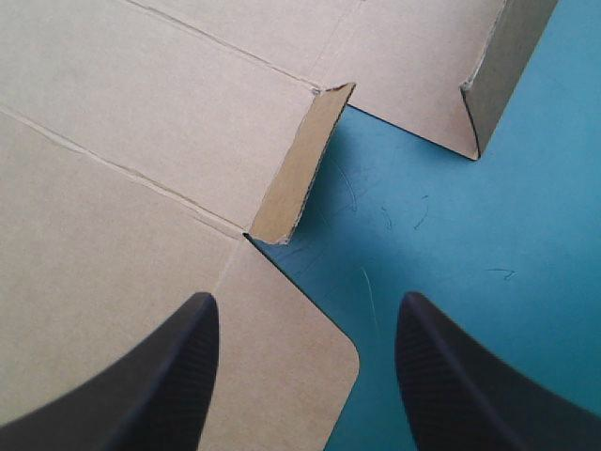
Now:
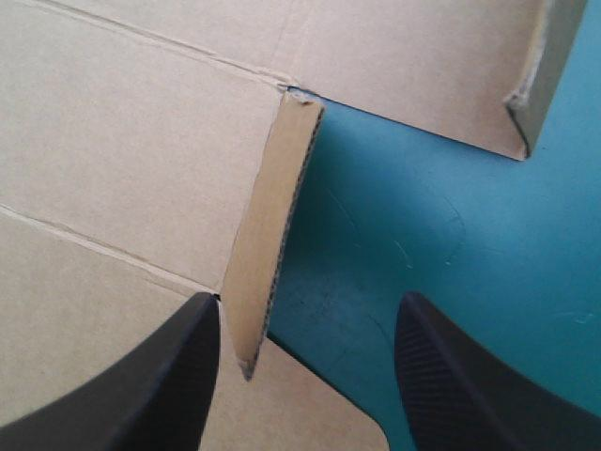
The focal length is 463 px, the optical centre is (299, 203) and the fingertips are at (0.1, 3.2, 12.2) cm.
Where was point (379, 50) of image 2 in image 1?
[387, 74]
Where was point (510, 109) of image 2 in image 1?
[462, 91]
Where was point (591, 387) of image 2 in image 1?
[509, 329]
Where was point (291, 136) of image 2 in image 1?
[323, 115]
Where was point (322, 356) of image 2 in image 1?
[317, 289]
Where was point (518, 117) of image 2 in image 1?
[471, 101]
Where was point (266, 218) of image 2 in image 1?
[297, 170]
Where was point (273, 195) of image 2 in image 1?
[303, 157]
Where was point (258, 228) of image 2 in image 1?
[290, 177]
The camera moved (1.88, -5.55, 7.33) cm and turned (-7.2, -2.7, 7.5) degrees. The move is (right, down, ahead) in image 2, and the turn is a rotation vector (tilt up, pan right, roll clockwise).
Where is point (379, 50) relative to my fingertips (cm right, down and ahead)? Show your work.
Same point in image 1: (387, 74)
Lens distortion: small
Corrected for the turn = (387, 74) rotated by (7.2, 2.7, -7.5) degrees = (392, -5)
Shift in y = -5 − 50 = -55 px
Pixels from centre = -5 − 203 = -208 px
Depth = (focal length × move down − pixels from centre × move ahead) / shift = (463 × (-5.55) − (-208) × 7.33) / (-55) = (-2569.65 − (-1524.64)) / (-55) = -1045.01 / (-55) = 19.0 cm
Right of the camera = (x − centre x) × depth / focal length = (379 − 299) × 19.0 / 463 = 3.3 cm
Down from the camera = (y − centre y) × depth / focal length = (50 − 203) × 19.0 / 463 = -6.3 cm
Offset = (right, down, depth) − fingertips = (3.3, -6.3, 19.0) − (0.1, 3.2, 12.2) = (3.2, -9.5, 6.8) cm
Between the fingers? no
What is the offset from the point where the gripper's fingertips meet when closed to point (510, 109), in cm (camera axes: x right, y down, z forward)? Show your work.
Same point in image 1: (462, 91)
Lens distortion: small
Corrected for the turn = (462, 91) rotated by (7.2, 2.7, -7.5) degrees = (474, 1)
Shift in y = 1 − 109 = -108 px
Pixels from centre = 1 − 203 = -202 px
Depth = (focal length × move down − pixels from centre × move ahead) / shift = (463 × (-5.55) − (-202) × 7.33) / (-108) = (-2569.65 − (-1480.66)) / (-108) = -1088.99 / (-108) = 10.1 cm
Right of the camera = (x − centre x) × depth / focal length = (510 − 299) × 10.1 / 463 = 4.6 cm
Down from the camera = (y − centre y) × depth / focal length = (109 − 203) × 10.1 / 463 = -2.1 cm
Offset = (right, down, depth) − fingertips = (4.6, -2.1, 10.1) − (0.1, 3.2, 12.2) = (4.5, -5.3, -2.1) cm
Between the fingers? no
